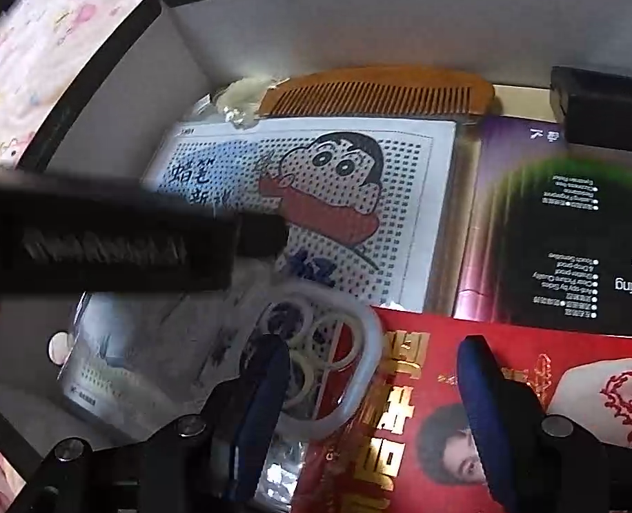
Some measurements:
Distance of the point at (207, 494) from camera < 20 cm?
Yes.
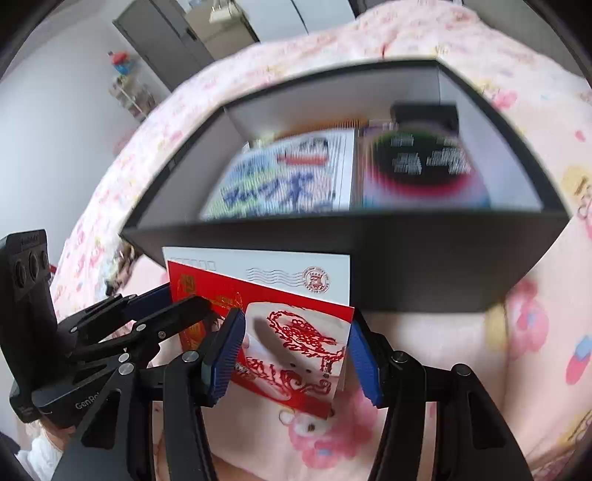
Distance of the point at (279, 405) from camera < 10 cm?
No.
